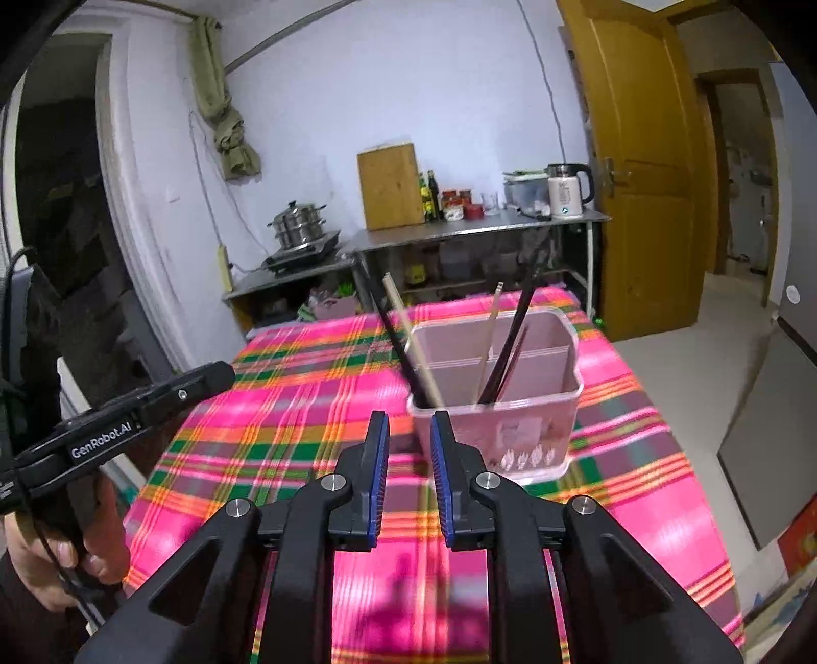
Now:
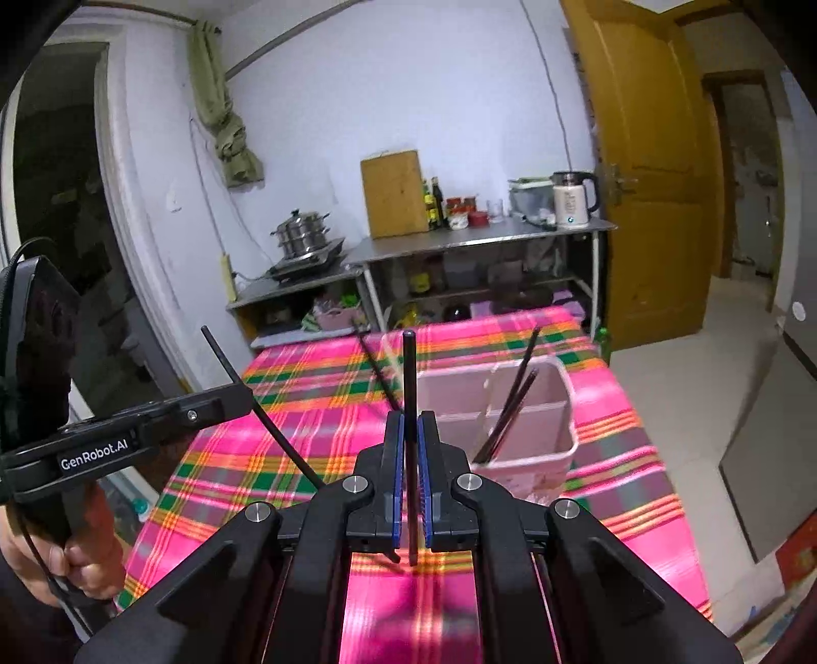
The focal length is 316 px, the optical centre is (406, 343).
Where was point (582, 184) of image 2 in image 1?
[576, 176]
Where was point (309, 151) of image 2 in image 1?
[306, 145]
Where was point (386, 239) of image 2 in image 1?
[382, 231]
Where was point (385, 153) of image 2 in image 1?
[381, 146]
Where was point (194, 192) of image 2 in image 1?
[192, 183]
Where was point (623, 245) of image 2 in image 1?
[617, 237]
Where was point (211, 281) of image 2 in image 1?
[207, 273]
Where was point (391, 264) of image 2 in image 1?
[387, 255]
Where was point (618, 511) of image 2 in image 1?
[626, 469]
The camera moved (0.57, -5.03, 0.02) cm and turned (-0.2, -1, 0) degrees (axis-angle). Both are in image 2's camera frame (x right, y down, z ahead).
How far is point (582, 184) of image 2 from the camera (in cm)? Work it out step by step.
Match in image 1: (576, 176)
Lens distortion: too large to triangulate
Depth by eye ≈ 101.2 cm
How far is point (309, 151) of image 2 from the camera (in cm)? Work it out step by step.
Match in image 1: (306, 145)
Lens distortion: too large to triangulate
Depth by eye ≈ 143.4 cm
